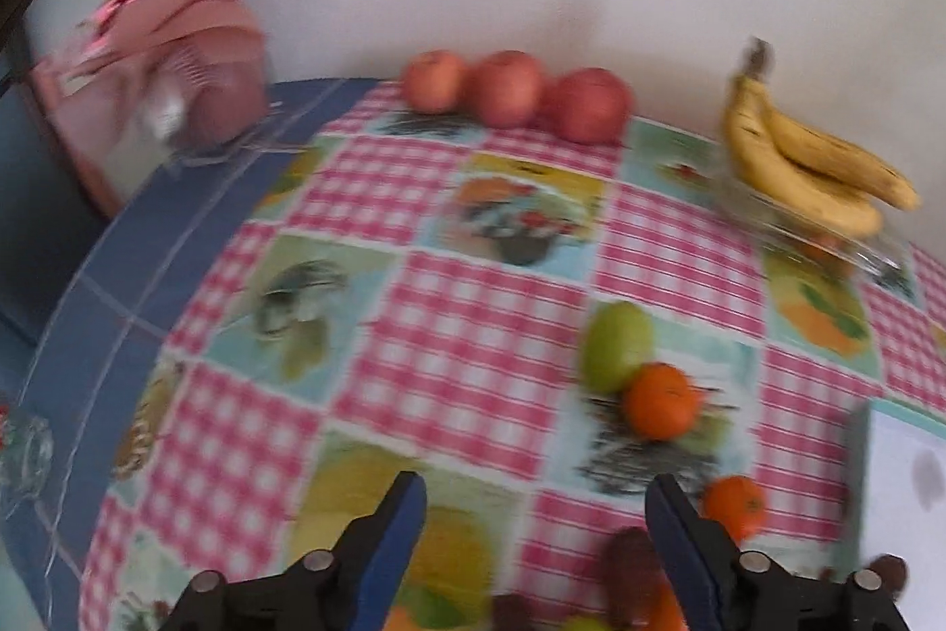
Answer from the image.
If you index the photo as a matrix with rows counted from the top, does the dark brown wrinkled fruit at (x=631, y=577) sit in an earlier row than the orange at (x=661, y=403)?
No
Would cropping away the right half of the photo leave the green fruit at (x=616, y=345) in it?
No
